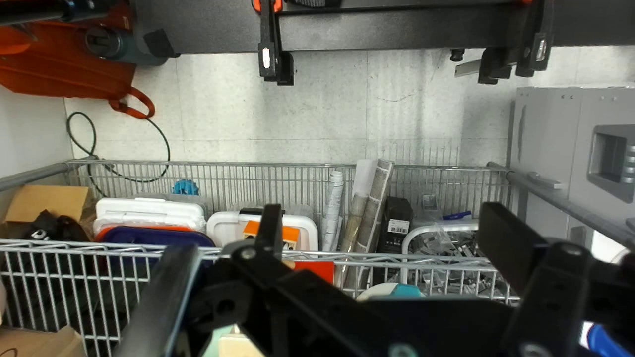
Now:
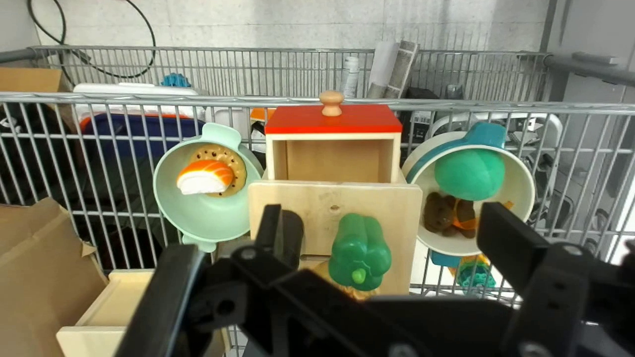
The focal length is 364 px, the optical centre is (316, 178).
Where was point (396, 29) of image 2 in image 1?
[377, 143]
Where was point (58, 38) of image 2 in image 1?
[89, 150]
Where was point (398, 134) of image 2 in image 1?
hidden
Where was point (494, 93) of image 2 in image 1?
[467, 200]
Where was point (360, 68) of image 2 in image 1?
[345, 180]
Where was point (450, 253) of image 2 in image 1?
out of view
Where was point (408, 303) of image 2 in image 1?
on the gripper
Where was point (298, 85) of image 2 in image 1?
[290, 194]
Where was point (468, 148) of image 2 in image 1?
hidden
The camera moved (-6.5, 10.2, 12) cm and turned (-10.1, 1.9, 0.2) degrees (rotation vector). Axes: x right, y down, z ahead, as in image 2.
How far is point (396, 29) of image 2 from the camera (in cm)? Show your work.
Same point in image 1: (377, 143)
Lens distortion: small
With the camera's turn undone = (377, 143) rotated by (10.1, -1.9, -0.2) degrees = (366, 77)
Shift in y = 77 - 29 = 48 px
Pixels from centre = 77 - 178 = -101 px
Depth = (focal length × move down - pixels from centre × move ahead) / shift = (364 × 10.2 - (-101) × 12) / 48 = (3712.8 - (-1212)) / 48 = 4924.8 / 48 = 102.6 cm
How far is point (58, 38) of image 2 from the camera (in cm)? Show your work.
Same point in image 1: (89, 150)
Lens distortion: small
With the camera's turn undone = (89, 150) rotated by (10.1, -1.9, -0.2) degrees = (64, 83)
Shift in y = 83 - 38 = 45 px
Pixels from centre = 83 - 178 = -95 px
Depth = (focal length × move down - pixels from centre × move ahead) / shift = (364 × 10.2 - (-95) × 12) / 45 = (3712.8 - (-1140)) / 45 = 4852.8 / 45 = 107.8 cm
